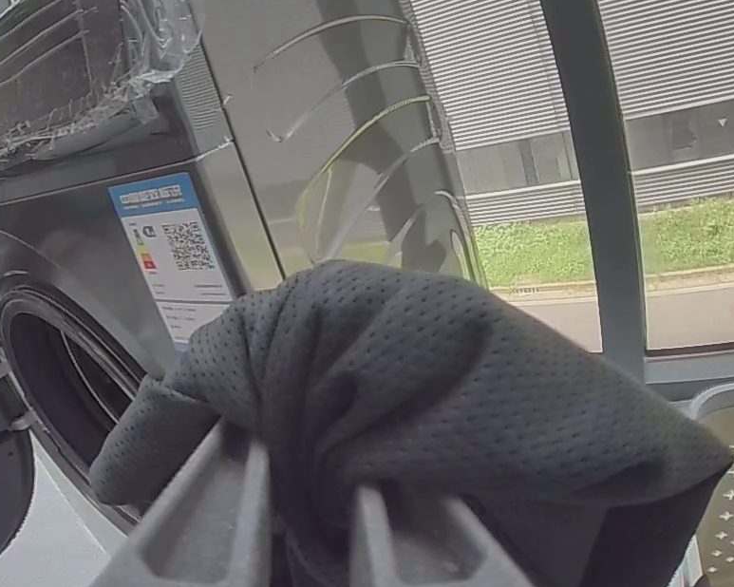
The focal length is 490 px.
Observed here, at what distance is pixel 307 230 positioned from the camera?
289 mm

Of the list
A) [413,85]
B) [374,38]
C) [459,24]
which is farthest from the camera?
[459,24]

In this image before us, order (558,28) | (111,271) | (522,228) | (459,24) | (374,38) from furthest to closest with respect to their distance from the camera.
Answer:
(522,228)
(459,24)
(558,28)
(374,38)
(111,271)

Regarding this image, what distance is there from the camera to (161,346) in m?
0.302

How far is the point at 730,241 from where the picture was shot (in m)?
0.716

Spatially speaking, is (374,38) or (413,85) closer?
(374,38)

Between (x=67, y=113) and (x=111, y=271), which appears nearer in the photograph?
(x=67, y=113)

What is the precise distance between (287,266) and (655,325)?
0.796 m

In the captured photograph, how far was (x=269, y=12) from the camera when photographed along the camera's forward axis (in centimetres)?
25.4

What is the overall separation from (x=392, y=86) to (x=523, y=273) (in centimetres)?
55.1

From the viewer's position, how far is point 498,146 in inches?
30.24

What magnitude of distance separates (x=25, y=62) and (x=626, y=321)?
2.652ft

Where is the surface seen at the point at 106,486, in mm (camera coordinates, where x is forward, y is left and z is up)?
(95, 51, -43)

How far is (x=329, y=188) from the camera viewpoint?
1.019 feet

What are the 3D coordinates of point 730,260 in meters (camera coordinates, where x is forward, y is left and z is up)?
(0.732, -0.594, 0.015)

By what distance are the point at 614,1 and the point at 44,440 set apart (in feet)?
3.295

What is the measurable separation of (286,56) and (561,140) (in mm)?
580

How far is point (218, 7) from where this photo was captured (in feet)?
0.712

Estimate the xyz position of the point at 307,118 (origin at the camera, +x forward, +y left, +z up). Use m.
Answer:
(0.291, 0.036, 0.107)

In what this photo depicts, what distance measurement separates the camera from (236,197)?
236 millimetres

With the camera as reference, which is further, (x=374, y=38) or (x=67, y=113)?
(x=374, y=38)

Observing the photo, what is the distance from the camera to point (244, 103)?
0.782 ft

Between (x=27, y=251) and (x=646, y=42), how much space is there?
79.6 centimetres
